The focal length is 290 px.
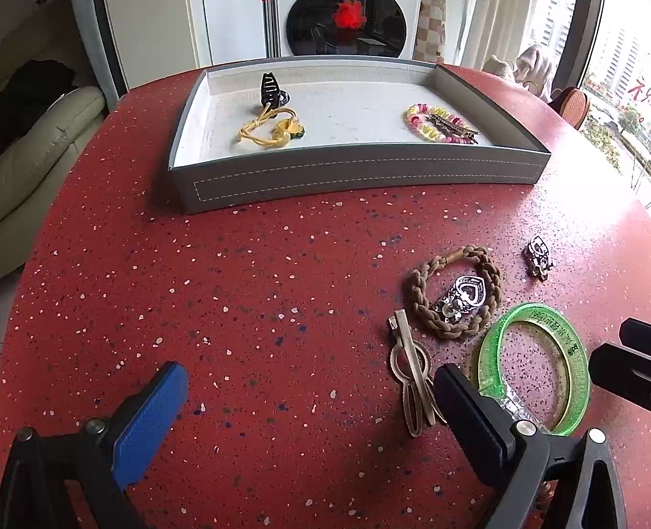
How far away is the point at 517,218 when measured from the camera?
185 mm

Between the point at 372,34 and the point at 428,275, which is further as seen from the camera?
the point at 372,34

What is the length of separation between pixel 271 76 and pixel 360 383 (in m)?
0.25

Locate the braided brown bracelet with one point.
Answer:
(420,288)

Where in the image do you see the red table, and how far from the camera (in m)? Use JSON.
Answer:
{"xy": [259, 288], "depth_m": 0.143}

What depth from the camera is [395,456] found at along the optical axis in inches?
3.90

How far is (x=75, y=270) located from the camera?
145 mm

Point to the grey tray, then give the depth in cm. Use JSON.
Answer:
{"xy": [354, 181], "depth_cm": 17.9}

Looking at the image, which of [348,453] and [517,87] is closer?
[348,453]

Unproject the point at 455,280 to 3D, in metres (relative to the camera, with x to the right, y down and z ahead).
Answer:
(0.071, 0.008, 0.150)

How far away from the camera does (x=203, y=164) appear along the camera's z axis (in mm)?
142

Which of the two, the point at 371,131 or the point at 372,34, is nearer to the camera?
the point at 371,131

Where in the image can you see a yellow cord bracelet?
[271, 131]

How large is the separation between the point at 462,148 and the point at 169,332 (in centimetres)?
20.5

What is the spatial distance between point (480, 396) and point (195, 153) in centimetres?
23.1

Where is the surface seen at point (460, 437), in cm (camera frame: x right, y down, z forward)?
(4.8, 5.8, 8.1)

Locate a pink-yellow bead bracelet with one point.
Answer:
(423, 126)

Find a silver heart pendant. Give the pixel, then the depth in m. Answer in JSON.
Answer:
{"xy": [466, 295], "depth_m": 0.138}

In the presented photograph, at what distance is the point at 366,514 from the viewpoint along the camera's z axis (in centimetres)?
8.4

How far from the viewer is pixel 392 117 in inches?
9.73

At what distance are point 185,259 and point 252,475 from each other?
0.12m

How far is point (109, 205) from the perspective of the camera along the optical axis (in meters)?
0.18

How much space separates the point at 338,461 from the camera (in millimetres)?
98
